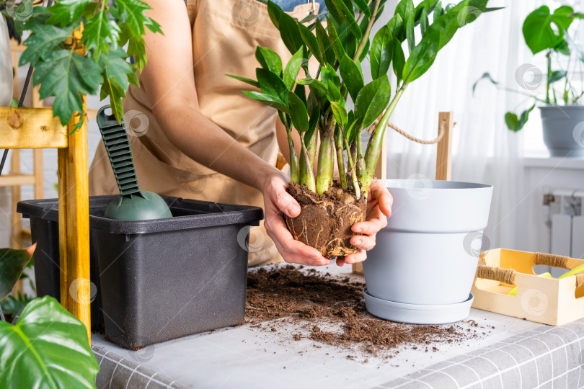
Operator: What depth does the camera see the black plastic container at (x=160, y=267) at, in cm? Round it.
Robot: 105 centimeters
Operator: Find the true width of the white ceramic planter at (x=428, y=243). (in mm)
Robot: 144 millimeters
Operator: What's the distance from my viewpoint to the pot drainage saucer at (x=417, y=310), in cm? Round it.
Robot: 116 centimeters
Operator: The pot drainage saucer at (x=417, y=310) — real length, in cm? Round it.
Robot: 15 centimeters
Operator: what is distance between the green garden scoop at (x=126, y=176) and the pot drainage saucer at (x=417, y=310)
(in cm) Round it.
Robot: 45 centimeters
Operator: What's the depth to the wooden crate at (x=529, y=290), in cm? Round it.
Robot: 120 centimeters
